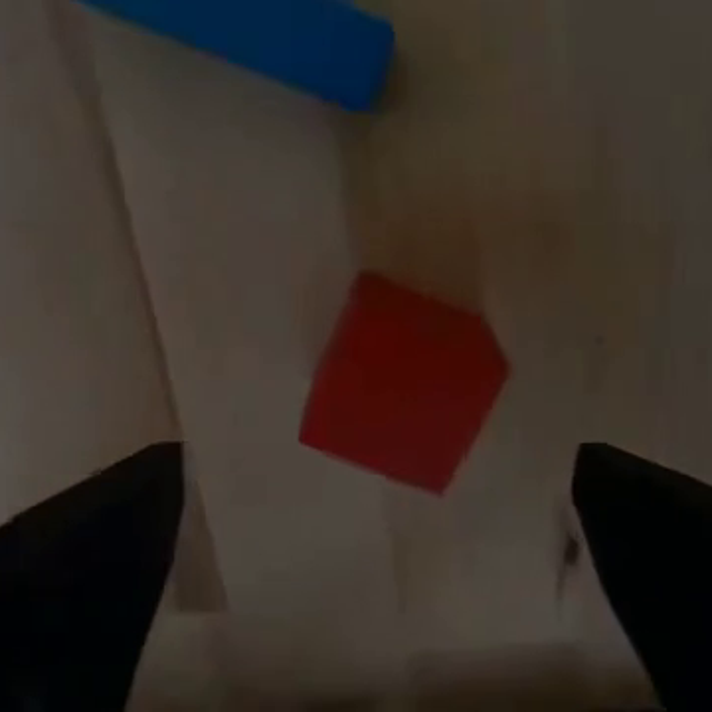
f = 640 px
Operator: By how much, and which way, is the blue bar at (264, 42) off to the side of the gripper? Tell me briefly.
Robot: About 0.020 meters to the left, I think.
Operator: By how much, and which way, is the small red cube at (402, 380) off to the side of the gripper? Tell me briefly.
Robot: About 0.004 meters to the right, I think.
Operator: What is the distance between the camera and the blue bar at (264, 42)? Answer in a sentence.
Robot: The camera is 0.098 meters from the blue bar at (264, 42).
